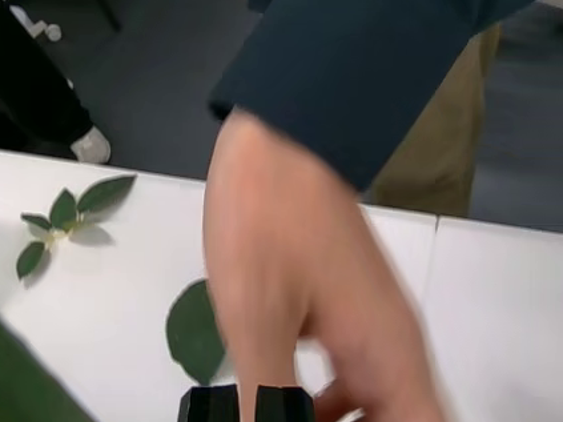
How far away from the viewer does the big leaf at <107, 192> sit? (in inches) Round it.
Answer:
24 inches
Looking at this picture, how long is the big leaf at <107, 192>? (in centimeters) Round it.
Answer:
7 centimeters
